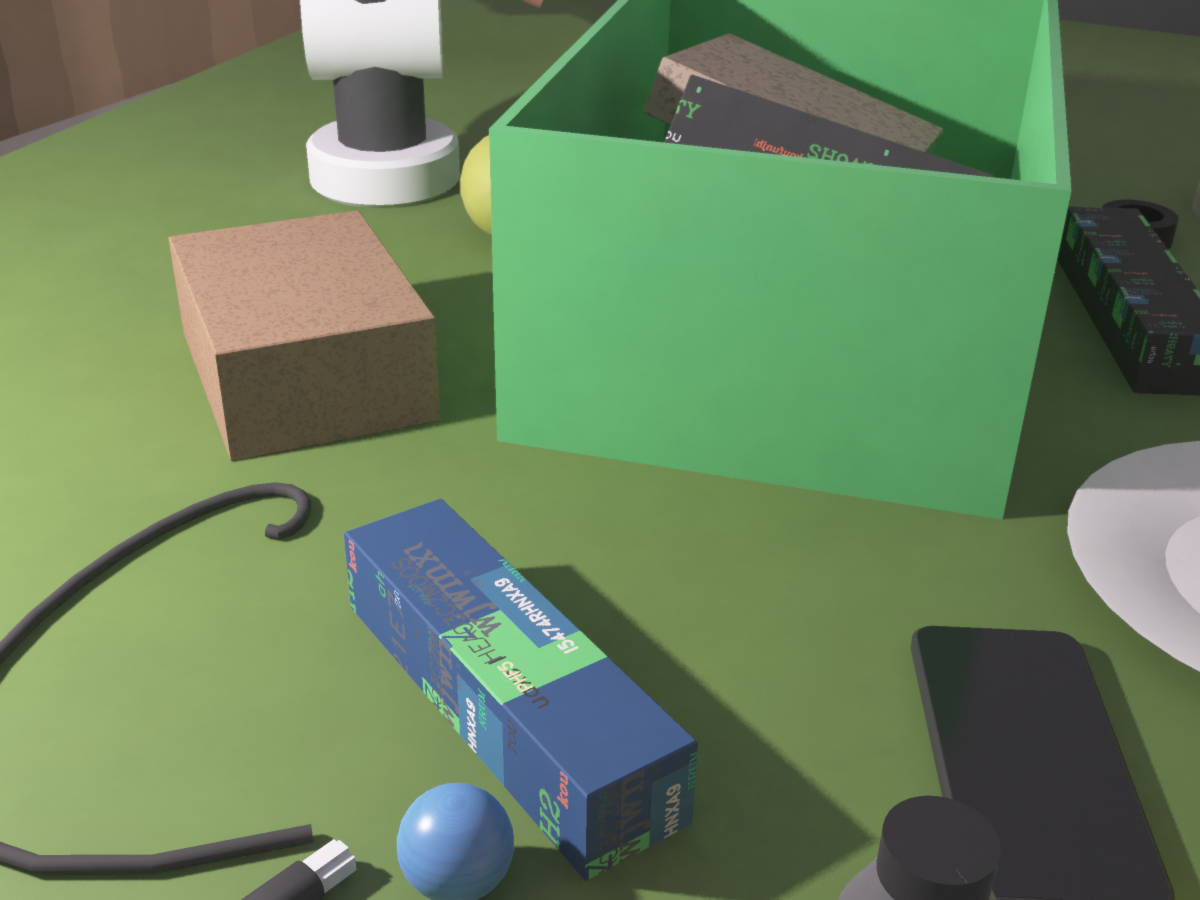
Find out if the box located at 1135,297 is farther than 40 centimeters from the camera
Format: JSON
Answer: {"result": true}
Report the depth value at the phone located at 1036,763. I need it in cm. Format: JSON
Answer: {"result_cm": 52.5}
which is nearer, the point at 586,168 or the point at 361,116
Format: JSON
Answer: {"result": "point at 586,168"}
